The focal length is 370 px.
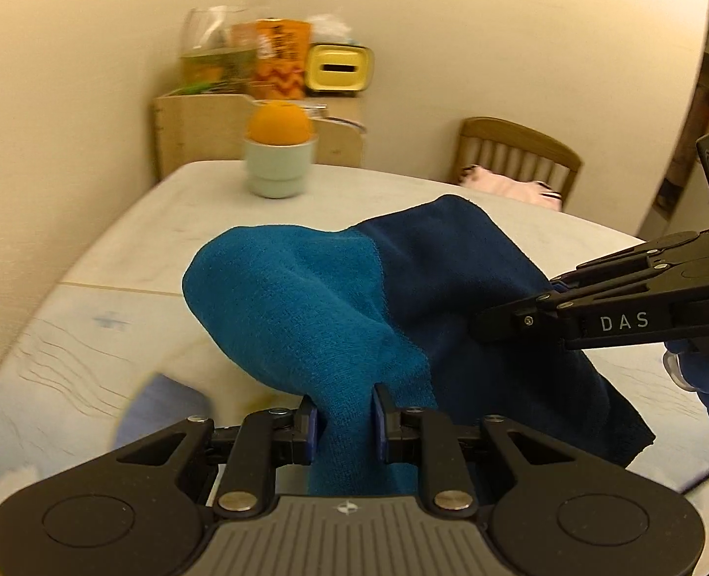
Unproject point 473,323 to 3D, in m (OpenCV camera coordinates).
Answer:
(0.062, 0.018, 0.185)

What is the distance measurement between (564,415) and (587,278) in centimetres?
8.1

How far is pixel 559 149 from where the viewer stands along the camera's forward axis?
1.026m

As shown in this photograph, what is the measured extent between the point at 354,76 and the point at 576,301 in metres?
0.885

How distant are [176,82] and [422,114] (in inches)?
29.78

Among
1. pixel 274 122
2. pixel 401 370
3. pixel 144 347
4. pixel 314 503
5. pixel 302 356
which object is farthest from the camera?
pixel 274 122

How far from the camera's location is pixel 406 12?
83.2cm

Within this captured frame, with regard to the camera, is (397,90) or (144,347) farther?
(397,90)

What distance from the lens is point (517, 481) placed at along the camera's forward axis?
60mm

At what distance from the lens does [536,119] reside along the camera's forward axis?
40.43 inches

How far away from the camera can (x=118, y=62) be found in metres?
0.355

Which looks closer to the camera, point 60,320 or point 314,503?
point 314,503

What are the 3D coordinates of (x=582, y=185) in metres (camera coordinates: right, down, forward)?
(0.862, -0.399, 1.167)

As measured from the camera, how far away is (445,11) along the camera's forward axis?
820 mm

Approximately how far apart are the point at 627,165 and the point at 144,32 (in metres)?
1.546

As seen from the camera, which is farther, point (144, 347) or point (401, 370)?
point (144, 347)

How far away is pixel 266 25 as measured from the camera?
607 millimetres

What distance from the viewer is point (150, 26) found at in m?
0.393

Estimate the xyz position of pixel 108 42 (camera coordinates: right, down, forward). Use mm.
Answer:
(-313, -324, 316)

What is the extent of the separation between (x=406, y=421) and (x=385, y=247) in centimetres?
12.0

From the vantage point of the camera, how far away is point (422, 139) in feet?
3.614

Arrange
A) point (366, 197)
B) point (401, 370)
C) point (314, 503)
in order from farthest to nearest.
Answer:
point (366, 197), point (401, 370), point (314, 503)

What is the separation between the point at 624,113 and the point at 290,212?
1300 millimetres
